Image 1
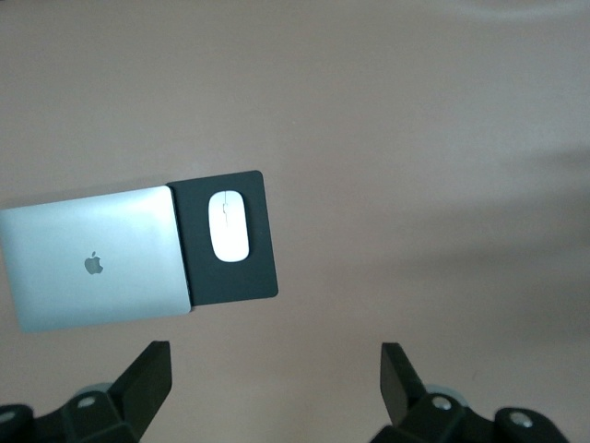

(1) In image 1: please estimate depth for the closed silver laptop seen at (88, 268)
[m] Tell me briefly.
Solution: Depth: 0.59 metres.
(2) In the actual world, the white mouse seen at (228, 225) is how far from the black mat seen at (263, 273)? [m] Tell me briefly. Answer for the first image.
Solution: Around 0.10 metres.
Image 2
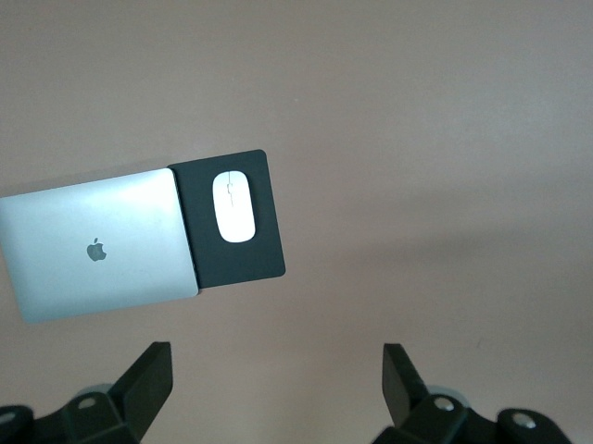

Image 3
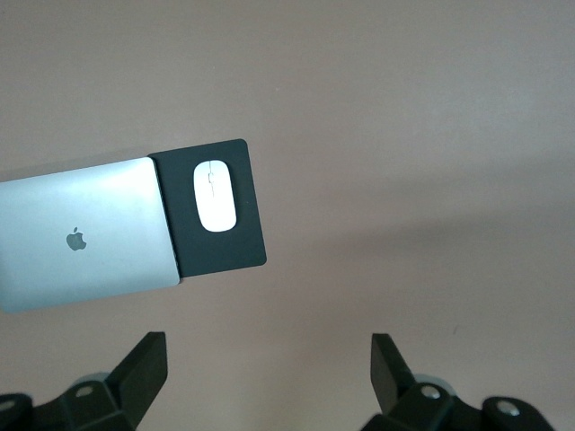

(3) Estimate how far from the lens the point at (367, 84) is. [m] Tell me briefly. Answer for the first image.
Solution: Close to 0.55 metres.
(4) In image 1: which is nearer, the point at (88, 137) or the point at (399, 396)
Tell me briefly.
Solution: The point at (399, 396), it seems.
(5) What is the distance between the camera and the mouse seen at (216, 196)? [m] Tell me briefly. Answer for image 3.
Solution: Depth: 0.55 metres.
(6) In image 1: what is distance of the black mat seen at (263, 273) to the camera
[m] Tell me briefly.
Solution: 0.58 metres from the camera.
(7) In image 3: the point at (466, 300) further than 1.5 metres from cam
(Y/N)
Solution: N
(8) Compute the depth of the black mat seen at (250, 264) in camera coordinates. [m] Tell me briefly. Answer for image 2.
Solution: Maybe 0.59 metres.
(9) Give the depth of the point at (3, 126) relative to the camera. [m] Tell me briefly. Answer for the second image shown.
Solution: I'd estimate 0.56 metres.
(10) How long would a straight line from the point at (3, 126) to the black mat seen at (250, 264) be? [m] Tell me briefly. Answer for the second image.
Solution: 0.45 metres
